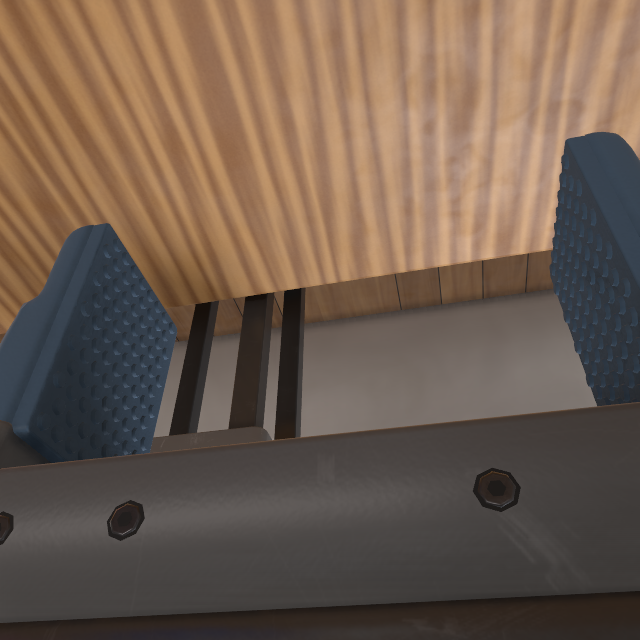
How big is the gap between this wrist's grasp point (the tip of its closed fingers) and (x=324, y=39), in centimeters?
31.6

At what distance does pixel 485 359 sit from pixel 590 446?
1532 mm

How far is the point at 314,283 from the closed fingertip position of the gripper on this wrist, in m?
0.44

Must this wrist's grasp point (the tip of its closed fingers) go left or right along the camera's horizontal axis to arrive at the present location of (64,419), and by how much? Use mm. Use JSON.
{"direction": "left", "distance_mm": 50}

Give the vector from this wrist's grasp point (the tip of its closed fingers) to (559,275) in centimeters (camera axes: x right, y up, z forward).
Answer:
(4.9, -0.6, -0.5)

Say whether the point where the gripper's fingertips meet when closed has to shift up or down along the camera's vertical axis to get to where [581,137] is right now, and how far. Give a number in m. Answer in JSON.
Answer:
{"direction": "up", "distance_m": 0.018}

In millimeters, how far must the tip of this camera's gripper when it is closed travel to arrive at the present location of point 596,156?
55

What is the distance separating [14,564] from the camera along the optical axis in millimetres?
67

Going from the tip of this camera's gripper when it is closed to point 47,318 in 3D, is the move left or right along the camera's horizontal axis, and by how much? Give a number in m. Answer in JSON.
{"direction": "left", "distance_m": 0.055}

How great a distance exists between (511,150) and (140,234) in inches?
13.12

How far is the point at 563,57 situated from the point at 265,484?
0.43 meters

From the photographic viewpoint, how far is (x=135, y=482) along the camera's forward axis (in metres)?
0.07

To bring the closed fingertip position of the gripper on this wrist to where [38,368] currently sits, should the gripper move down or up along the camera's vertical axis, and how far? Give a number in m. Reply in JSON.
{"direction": "down", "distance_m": 0.025}

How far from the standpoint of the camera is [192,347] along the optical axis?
30.76 inches

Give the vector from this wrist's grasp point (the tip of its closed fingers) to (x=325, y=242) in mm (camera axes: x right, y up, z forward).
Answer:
(1, 56, 401)

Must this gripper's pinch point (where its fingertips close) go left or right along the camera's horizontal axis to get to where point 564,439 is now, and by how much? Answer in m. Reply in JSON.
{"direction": "right", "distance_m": 0.023}

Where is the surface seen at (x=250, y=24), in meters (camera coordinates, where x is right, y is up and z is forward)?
(-0.047, 0.200, 0.384)

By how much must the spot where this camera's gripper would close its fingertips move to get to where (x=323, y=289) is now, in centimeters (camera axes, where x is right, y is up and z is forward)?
(0.6, 7.2, 151.6)

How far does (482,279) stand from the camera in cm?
161.0

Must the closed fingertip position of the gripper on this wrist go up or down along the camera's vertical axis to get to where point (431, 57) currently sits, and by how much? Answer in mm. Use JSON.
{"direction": "up", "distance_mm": 169}
